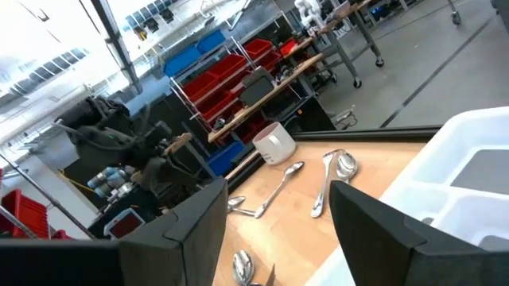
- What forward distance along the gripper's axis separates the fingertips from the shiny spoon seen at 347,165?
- ~31.4 cm
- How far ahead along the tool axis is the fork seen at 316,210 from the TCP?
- ~26.4 cm
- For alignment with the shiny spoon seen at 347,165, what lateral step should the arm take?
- Right: 14.9 cm
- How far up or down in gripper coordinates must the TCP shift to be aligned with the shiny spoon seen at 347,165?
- Down: 13.7 cm
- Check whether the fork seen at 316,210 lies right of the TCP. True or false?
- True
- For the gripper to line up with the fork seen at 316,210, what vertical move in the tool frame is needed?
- Down: 19.6 cm
